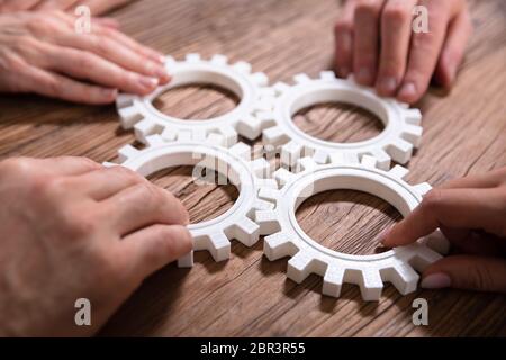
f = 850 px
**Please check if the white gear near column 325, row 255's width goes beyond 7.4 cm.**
Yes

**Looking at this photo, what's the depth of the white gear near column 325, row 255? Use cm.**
45.3

